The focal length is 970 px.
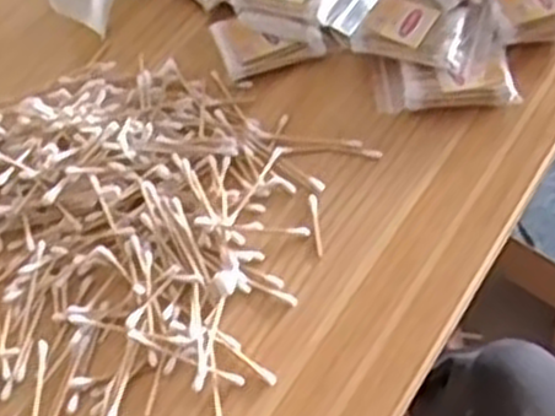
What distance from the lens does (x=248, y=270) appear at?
593 mm

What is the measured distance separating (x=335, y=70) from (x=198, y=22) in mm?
121

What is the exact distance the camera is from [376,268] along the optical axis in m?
0.593

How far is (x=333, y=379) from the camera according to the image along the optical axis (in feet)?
1.798

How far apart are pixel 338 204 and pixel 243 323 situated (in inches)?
4.11

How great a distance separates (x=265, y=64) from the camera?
2.254 ft

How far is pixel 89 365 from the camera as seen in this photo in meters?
0.560

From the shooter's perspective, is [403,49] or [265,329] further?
[403,49]

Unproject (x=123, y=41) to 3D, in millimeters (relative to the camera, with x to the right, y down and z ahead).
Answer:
(-115, -126, 736)

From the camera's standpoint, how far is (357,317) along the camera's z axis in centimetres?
57.2

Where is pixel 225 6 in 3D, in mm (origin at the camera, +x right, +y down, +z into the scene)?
(-38, -149, 719)

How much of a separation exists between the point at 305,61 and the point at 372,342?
23.1 centimetres

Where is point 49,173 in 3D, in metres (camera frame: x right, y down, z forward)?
(-0.145, -0.022, 0.627)

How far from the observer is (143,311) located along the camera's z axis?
1.876 feet

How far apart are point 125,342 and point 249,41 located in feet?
0.791

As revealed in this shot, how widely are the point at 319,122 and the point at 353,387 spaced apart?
201 mm

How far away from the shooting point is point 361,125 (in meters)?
0.656

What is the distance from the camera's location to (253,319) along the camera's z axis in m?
0.574

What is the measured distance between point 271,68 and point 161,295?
0.197m
